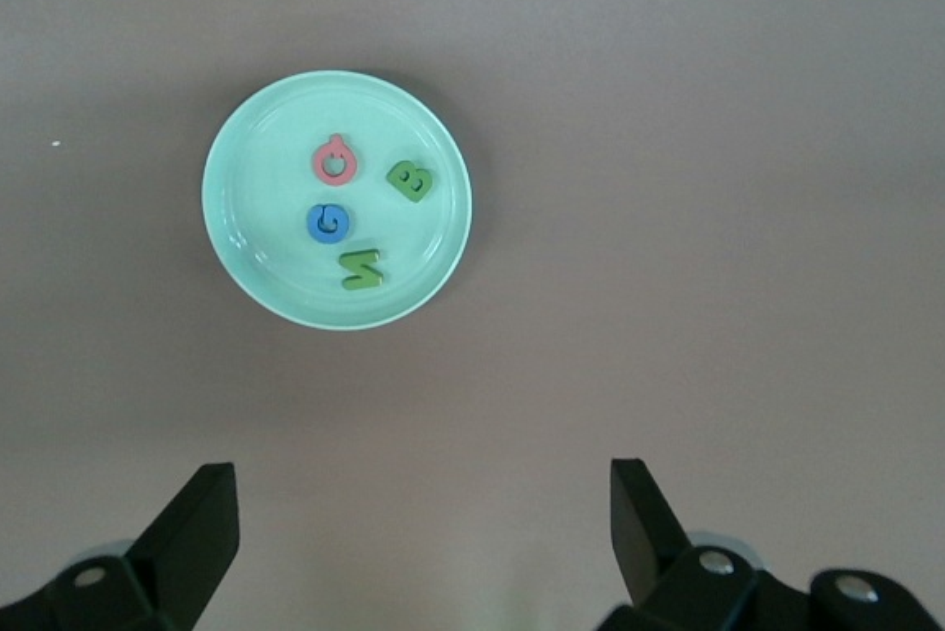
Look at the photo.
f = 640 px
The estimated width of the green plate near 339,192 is 19.7 cm.
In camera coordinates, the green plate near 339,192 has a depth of 48.9 cm.
